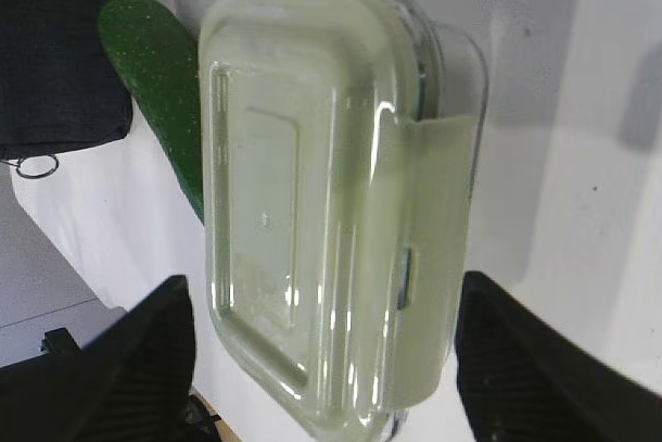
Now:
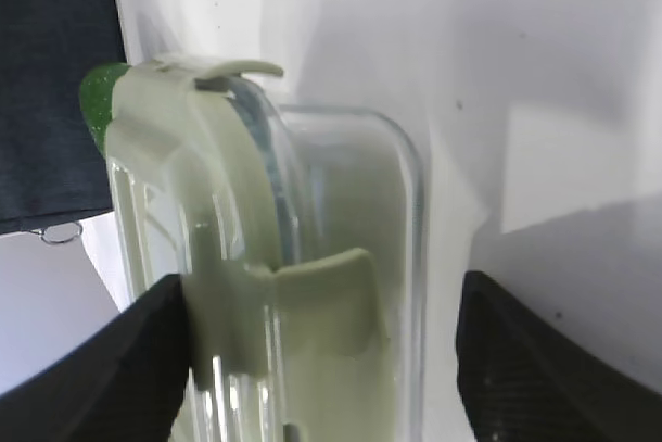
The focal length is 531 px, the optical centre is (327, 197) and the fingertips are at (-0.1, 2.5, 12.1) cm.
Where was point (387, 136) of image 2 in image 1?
[467, 49]
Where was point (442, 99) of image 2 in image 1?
[512, 26]
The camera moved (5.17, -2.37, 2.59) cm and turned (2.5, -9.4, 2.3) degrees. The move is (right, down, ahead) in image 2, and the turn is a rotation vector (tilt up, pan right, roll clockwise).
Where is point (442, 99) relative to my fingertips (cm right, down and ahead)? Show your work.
Match in image 1: (512, 26)
Lens distortion: small
Without the rotation = (512, 26) rotated by (-2.5, 9.4, -2.3) degrees = (606, 30)
Disparity in x = 606 - 442 = 164 px
Pixels from centre = 606 - 327 = 279 px
Depth = (focal length · move right - pixels from centre · move ahead) / disparity = (531 · 5.17 - 279 · 2.59) / 164 = (2745.27 - 722.61) / 164 = 2022.66 / 164 = 12.3 cm
Right of the camera = (x - centre x) · depth / focal length = (442 - 327) · 12.3 / 531 = 2.7 cm
Down from the camera = (y - centre y) · depth / focal length = (99 - 197) · 12.3 / 531 = -2.3 cm
Offset = (right, down, depth) - fingertips = (2.7, -2.3, 12.3) - (-0.1, 2.5, 12.1) = (2.8, -4.8, 0.2) cm
Between the fingers? no
